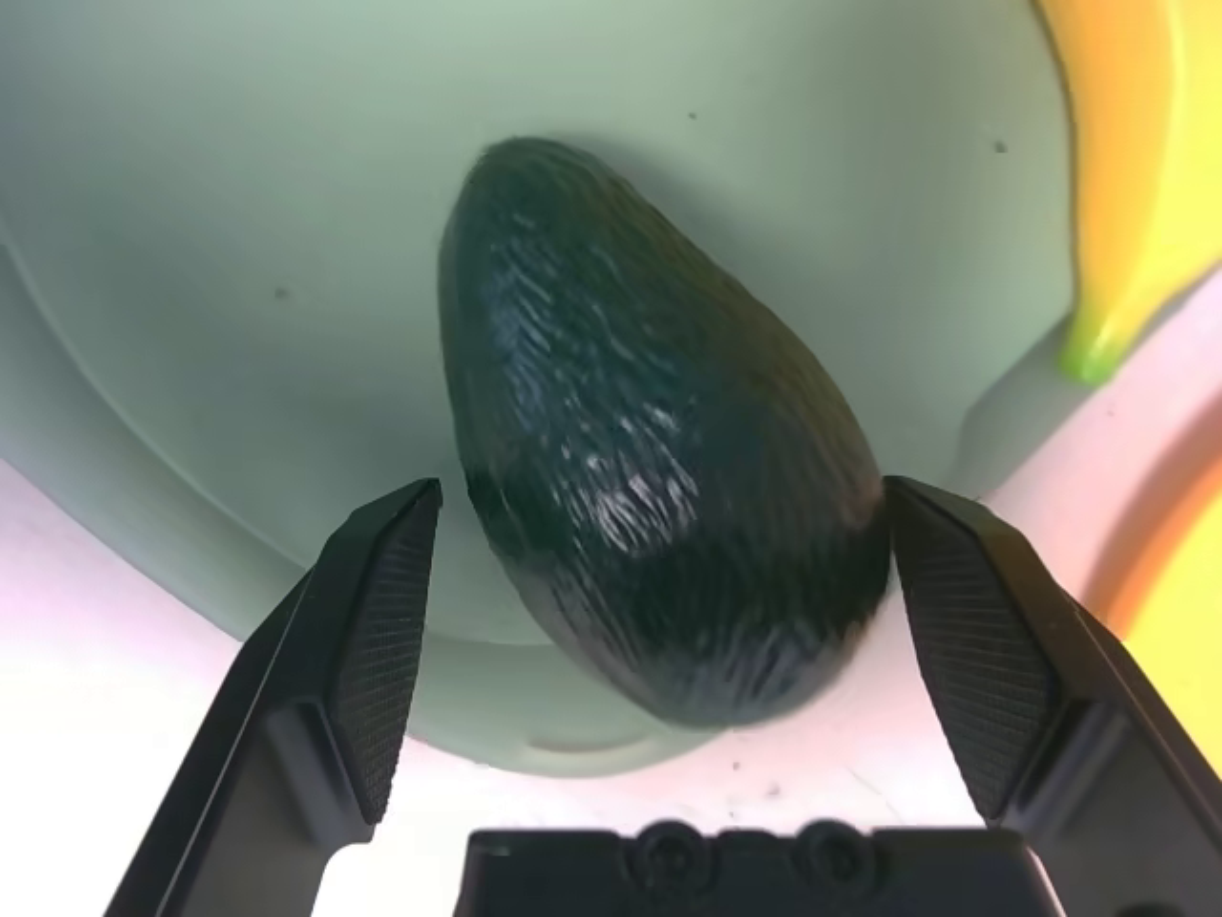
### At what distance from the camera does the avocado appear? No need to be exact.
10 centimeters

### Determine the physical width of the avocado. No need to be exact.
5 centimeters

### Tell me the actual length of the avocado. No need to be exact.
8 centimeters

